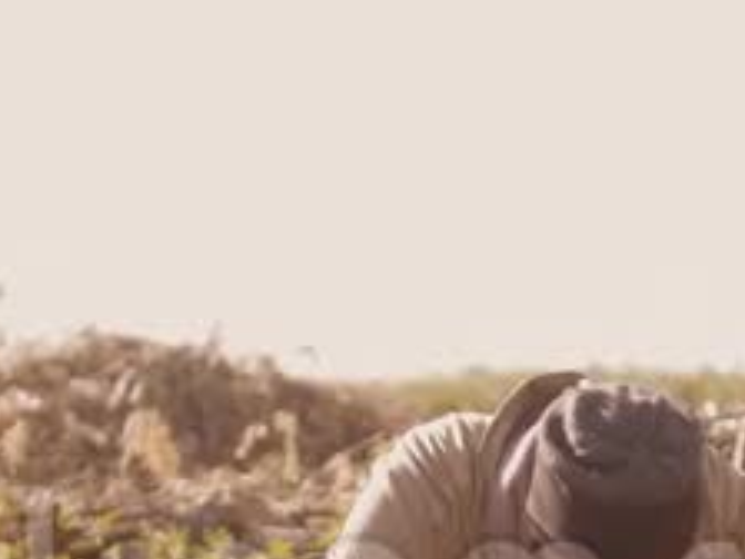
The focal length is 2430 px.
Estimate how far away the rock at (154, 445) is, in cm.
1052.3
